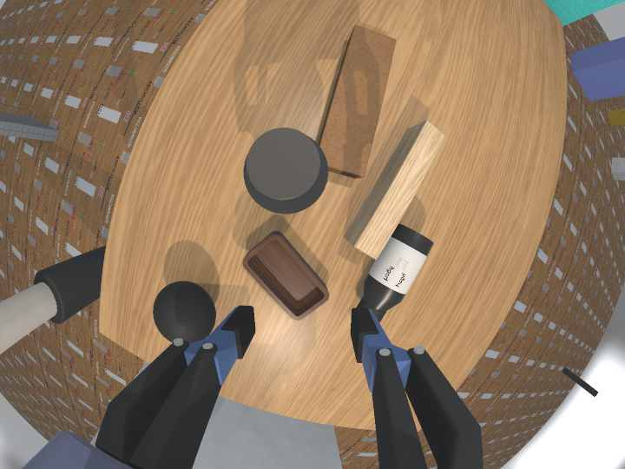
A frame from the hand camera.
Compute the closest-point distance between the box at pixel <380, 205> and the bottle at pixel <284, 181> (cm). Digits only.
5.3
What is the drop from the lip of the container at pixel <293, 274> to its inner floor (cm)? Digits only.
1.6
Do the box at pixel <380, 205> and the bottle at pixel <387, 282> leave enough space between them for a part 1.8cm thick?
no
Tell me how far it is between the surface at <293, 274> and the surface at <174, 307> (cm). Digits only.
12.2
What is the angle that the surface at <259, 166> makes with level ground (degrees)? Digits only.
0
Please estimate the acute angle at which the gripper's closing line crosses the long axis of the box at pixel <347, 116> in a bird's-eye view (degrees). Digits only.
75
